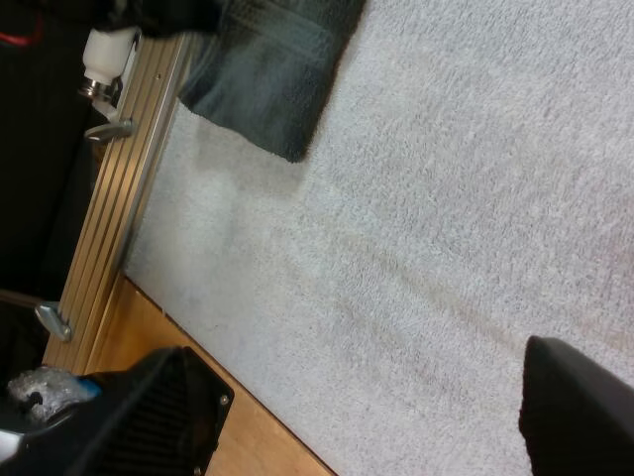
Q1. Measure pixel 497,88 to pixel 84,240, straight line. (in meters) Just the number.
A1. 0.480

Q2. Looking at this photo, is pixel 84,240 or pixel 231,168 farther from where the picture was taken?
A2. pixel 84,240

Q3. So how far away from us is pixel 415,385 in this picture? (in meters) Just the number.
A3. 0.383

Q4. Compare the depth of pixel 111,107 and pixel 465,254. Which is farther?
A4. pixel 111,107

Q5. Could you tell me how far apart pixel 231,168 and pixel 113,332 really are? (in meters) Just the number.
A5. 0.233

Q6. depth of pixel 113,332
(in meters) Just the number.
A6. 0.631

Q7. Depth reading at pixel 497,88? (in meters) Just the number.
A7. 0.369

Q8. Using depth, how far is pixel 415,385 from pixel 465,254? (in meters) Just the number.
A8. 0.089

